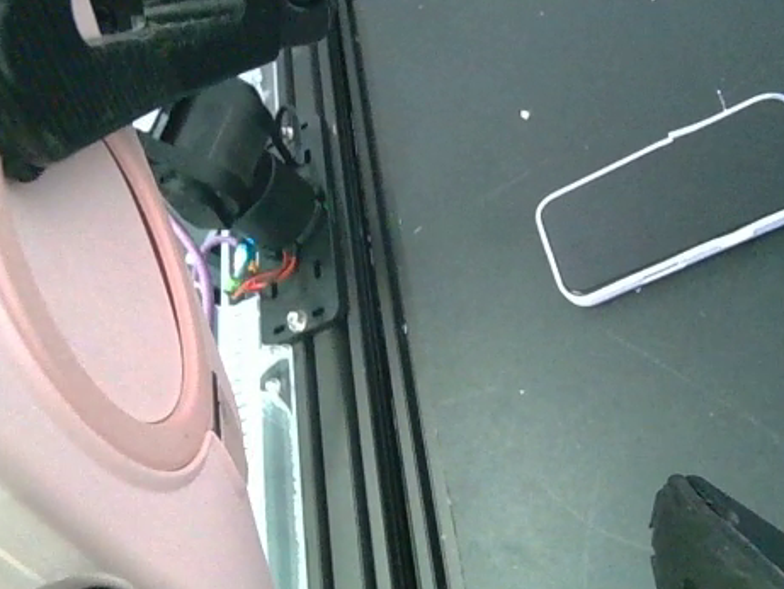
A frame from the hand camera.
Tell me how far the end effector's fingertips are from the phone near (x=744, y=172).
roughly 32.2 cm
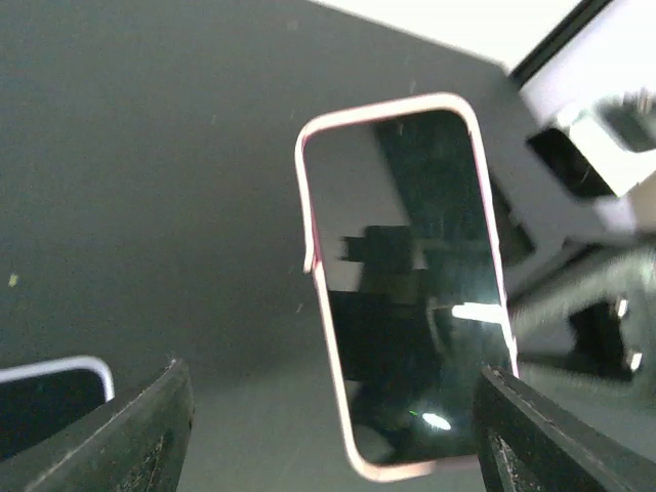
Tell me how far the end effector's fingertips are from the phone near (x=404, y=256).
roughly 8.0 cm
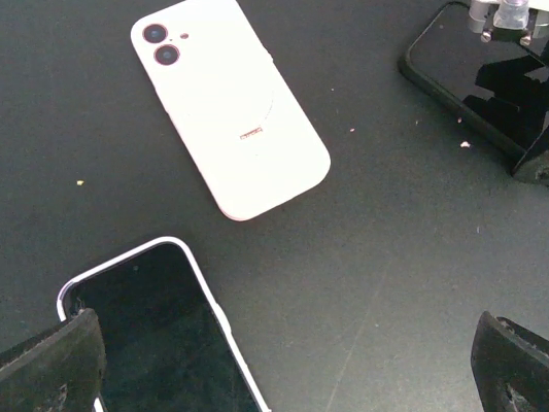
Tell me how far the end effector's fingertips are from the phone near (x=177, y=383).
roughly 14.5 cm
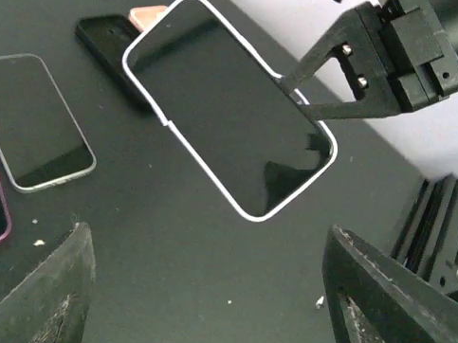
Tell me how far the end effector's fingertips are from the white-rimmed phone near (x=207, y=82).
roughly 15.8 cm
